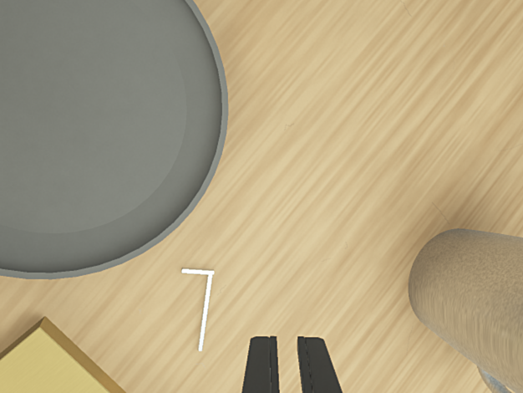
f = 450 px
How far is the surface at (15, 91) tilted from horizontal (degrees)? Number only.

0

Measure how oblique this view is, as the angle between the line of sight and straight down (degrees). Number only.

17

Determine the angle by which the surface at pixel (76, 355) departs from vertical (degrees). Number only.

1

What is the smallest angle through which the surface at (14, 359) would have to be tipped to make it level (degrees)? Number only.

0

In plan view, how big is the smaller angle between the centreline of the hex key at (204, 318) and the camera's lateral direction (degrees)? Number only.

82

